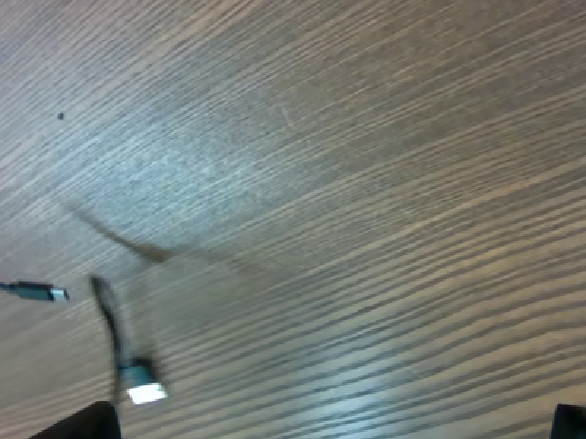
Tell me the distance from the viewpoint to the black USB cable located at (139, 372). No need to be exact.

297 mm.

